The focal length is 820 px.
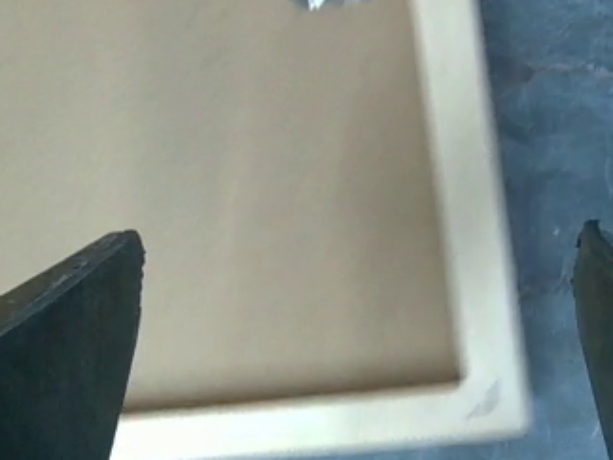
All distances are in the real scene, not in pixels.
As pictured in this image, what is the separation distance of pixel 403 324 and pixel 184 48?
0.099m

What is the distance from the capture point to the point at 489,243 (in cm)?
22.5

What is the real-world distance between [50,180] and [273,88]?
0.071 m

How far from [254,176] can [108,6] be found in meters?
0.062

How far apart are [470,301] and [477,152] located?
0.042 metres

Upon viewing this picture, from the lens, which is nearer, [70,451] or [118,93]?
[70,451]

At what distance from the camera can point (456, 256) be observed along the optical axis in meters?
0.227

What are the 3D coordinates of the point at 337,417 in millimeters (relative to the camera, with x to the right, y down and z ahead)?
(10, 53, 241)

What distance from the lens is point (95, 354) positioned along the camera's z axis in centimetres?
12.4

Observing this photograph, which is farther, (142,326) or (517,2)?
(142,326)

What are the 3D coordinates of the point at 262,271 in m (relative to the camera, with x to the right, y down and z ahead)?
(-0.012, 0.012, 0.239)

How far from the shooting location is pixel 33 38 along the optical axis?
0.762 feet

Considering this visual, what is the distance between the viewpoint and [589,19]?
208 millimetres

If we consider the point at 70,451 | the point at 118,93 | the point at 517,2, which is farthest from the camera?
the point at 118,93

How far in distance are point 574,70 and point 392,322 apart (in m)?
0.086

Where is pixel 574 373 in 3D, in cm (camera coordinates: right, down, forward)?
(7.6, 4.0, 23.0)

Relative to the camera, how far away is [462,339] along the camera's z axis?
0.759ft

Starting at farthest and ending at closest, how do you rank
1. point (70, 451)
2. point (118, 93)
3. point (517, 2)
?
point (118, 93), point (517, 2), point (70, 451)

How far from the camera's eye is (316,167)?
230mm

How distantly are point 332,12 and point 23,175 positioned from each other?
0.101 metres

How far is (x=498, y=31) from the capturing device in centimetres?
21.3

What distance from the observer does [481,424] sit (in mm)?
236
